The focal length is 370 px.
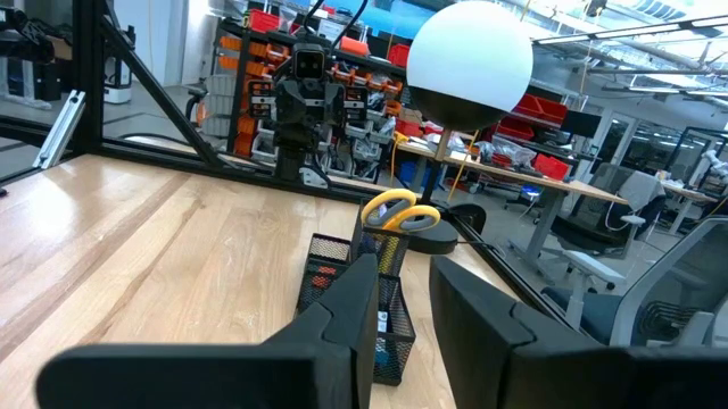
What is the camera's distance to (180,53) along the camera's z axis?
198.01 inches

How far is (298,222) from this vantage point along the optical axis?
594 mm

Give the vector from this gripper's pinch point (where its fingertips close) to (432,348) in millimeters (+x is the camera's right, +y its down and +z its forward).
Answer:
(59, 130, 270)

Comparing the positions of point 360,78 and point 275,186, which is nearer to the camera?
point 275,186

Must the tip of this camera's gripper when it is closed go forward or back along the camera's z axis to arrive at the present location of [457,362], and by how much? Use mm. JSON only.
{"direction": "back", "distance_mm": 29}

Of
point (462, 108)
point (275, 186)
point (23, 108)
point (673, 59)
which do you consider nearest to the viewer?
point (462, 108)

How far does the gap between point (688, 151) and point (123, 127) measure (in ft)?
21.857

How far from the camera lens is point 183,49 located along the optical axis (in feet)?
16.543

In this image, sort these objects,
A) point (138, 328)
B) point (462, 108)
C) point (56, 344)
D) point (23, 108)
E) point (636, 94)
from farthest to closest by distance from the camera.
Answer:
point (636, 94) > point (23, 108) > point (462, 108) > point (138, 328) > point (56, 344)

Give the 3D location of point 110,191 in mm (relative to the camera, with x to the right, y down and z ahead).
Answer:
(-371, -21, 526)

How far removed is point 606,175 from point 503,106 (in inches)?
122.60

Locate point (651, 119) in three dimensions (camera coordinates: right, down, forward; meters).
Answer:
(3.817, -1.156, 4.823)

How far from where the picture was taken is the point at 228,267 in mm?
422

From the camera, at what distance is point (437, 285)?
93 millimetres

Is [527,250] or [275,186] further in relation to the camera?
[527,250]

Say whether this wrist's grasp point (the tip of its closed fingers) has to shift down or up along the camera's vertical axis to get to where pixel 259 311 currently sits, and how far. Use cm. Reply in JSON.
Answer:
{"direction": "down", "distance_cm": 8.8}

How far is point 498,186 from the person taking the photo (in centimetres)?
481.6

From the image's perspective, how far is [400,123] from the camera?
2.696 meters

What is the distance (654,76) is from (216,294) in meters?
6.075

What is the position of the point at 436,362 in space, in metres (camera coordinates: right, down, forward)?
(0.069, 0.155, 0.359)

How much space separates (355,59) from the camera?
215.1 centimetres

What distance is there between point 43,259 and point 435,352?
400 millimetres

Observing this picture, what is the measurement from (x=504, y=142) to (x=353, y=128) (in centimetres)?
123.5

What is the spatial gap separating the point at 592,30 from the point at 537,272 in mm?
3295

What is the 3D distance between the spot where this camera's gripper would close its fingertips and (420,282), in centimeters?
41.3

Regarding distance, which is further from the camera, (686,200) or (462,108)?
(686,200)

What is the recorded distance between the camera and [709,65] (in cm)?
439.4
